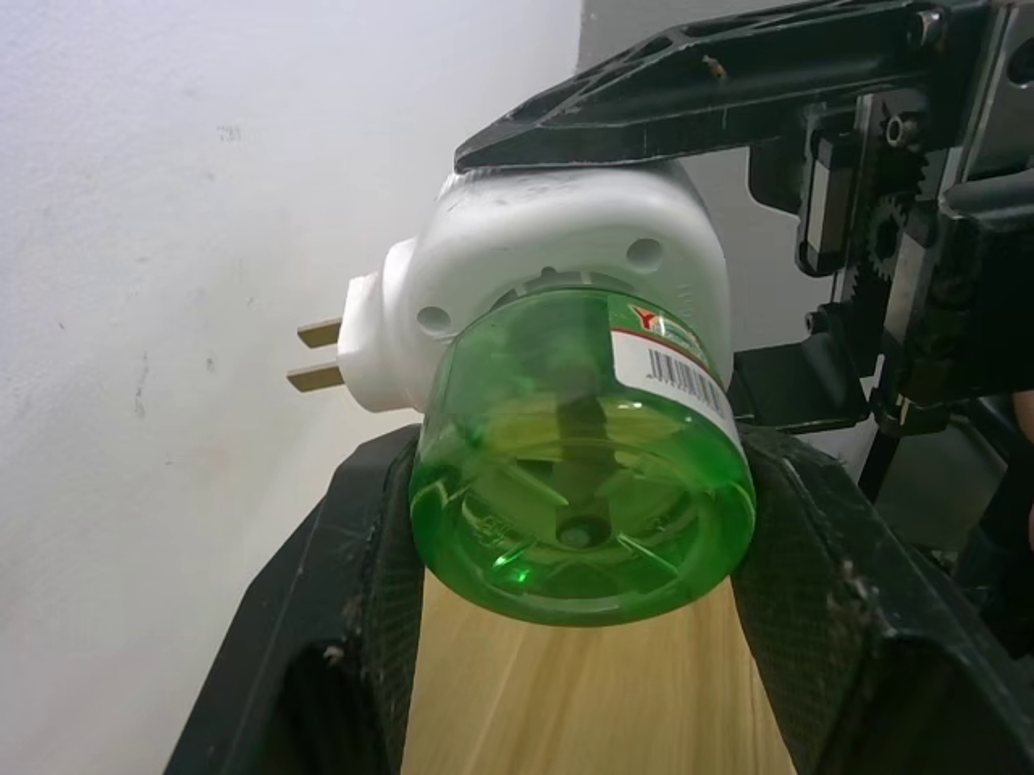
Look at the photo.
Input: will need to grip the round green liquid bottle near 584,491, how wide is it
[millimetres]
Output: 38
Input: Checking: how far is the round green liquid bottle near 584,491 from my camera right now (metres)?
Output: 0.074
